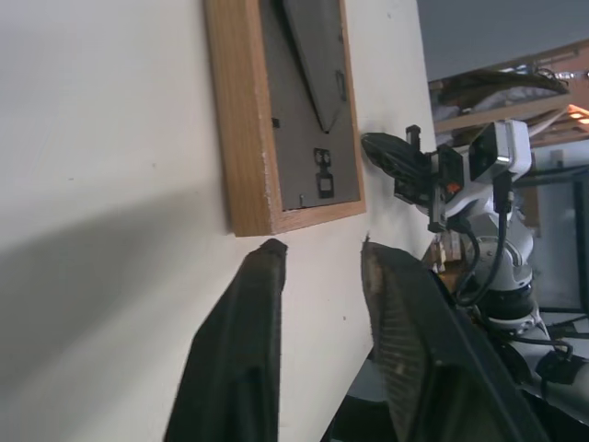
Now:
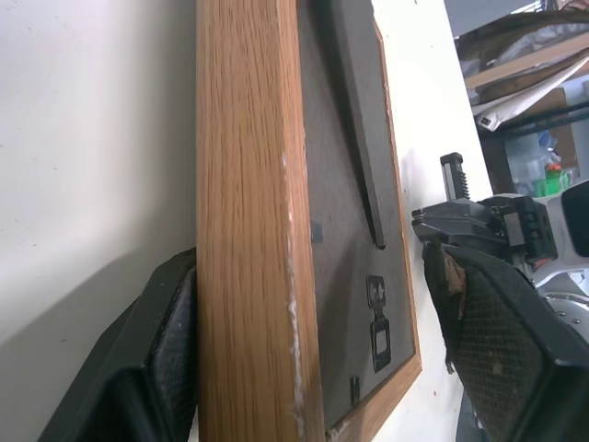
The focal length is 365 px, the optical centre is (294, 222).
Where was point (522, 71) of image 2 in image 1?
hidden
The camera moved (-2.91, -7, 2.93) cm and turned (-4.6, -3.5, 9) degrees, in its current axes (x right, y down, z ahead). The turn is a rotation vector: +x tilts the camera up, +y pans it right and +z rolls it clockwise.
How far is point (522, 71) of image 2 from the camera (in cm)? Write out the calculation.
In image 1: hidden, so can't triangulate
Depth by eye ≈ 109.7 cm
